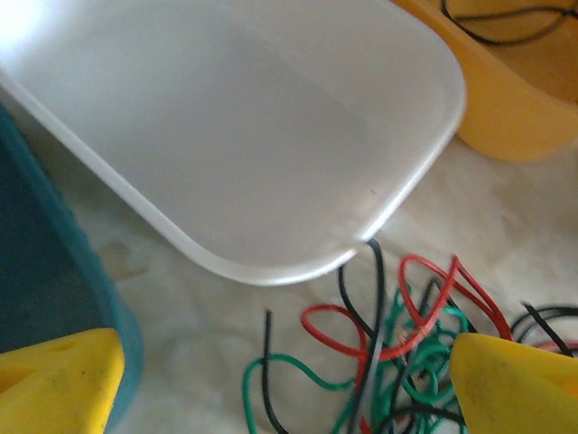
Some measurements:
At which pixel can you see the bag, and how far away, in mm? I can't find the bag in this picture.
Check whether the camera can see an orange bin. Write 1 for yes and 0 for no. 1
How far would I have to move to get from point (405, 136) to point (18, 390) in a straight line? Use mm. Around 211 millimeters.
